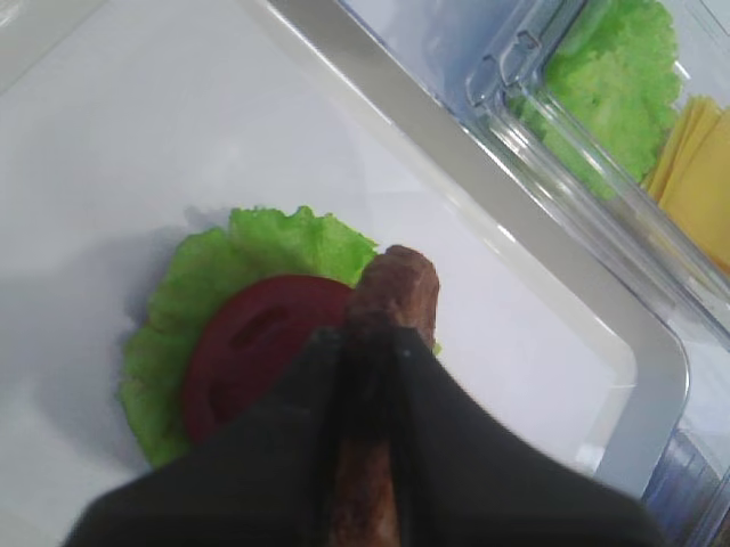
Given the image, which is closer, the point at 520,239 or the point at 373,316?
the point at 373,316

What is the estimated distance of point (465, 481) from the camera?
6.1cm

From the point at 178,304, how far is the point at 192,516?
149 millimetres

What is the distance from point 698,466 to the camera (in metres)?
0.320

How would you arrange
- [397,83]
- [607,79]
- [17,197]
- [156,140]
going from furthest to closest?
[607,79]
[397,83]
[156,140]
[17,197]

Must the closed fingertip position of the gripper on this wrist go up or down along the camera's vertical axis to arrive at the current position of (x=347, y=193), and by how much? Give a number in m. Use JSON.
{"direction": "up", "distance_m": 0.053}

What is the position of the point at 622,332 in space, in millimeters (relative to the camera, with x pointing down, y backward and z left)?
(41, -302, -137)

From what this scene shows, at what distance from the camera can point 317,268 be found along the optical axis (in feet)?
0.699

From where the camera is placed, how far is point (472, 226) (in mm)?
272

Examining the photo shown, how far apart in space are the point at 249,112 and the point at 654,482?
11.09 inches

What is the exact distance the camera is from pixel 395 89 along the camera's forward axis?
0.800 ft

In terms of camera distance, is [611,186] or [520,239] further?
[520,239]

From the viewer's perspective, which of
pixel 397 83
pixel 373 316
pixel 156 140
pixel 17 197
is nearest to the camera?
pixel 373 316

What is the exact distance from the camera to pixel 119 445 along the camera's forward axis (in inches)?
7.80

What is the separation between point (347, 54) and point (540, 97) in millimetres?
85

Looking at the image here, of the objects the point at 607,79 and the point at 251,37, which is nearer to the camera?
the point at 251,37

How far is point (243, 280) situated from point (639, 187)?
157 mm

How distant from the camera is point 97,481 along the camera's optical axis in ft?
0.638

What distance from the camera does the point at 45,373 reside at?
0.623 ft

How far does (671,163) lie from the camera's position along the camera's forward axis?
283 millimetres

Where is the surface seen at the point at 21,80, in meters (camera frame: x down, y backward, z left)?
(-0.062, -0.196, 0.121)

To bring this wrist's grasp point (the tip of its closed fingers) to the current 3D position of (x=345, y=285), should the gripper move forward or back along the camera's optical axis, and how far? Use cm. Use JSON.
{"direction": "forward", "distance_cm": 9.0}

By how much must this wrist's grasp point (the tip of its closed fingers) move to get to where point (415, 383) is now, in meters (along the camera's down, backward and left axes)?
(-0.004, 0.030, -0.008)

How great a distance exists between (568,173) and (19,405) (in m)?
0.221

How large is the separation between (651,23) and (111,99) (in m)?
0.254

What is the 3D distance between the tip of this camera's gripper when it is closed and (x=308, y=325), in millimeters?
83

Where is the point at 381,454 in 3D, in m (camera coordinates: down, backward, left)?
(0.040, -0.112, -0.003)
